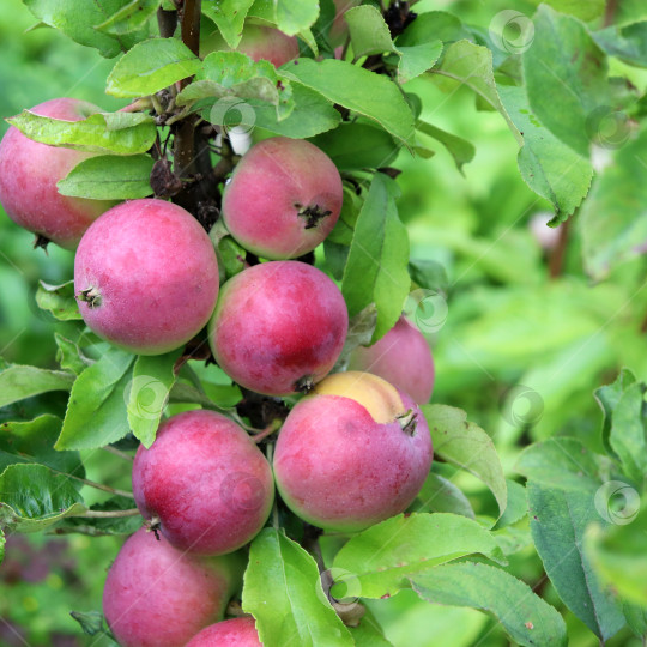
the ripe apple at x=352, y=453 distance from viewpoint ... 19.9 inches
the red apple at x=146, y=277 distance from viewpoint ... 19.5 inches
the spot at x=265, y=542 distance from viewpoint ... 20.7 inches
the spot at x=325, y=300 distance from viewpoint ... 20.3 inches
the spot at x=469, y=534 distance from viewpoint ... 19.5 inches
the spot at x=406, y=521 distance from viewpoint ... 20.2 inches
